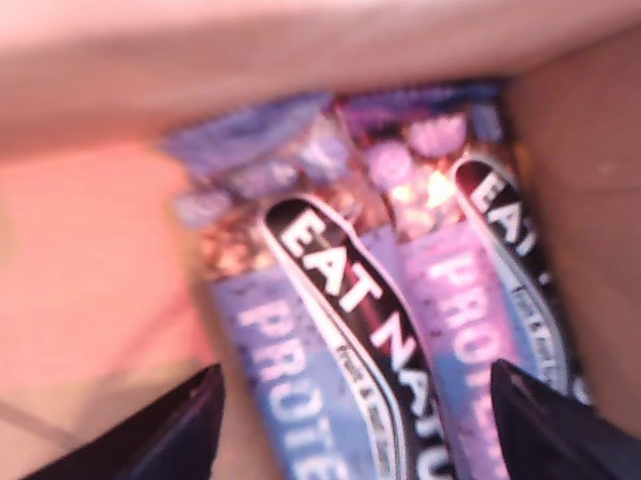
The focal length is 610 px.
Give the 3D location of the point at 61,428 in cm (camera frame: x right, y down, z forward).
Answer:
(-5.7, 4.1, 13.6)

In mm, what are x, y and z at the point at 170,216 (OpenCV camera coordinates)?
(-34, -5, 141)

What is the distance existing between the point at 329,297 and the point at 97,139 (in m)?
0.056

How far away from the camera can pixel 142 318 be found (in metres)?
0.140

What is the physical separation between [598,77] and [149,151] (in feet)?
0.323

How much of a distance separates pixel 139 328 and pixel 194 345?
0.043ft

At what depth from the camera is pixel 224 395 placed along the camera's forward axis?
14.0cm

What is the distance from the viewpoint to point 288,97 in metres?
0.123

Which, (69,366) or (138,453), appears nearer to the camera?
(138,453)

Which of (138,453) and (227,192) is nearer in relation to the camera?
(138,453)

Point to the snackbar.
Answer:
[355,364]

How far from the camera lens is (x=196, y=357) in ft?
0.469

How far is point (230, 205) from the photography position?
13.0 cm

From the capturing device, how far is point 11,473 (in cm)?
13.3

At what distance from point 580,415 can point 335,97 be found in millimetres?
77

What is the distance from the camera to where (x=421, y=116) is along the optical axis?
0.135 meters

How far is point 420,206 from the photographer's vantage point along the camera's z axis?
0.134 meters
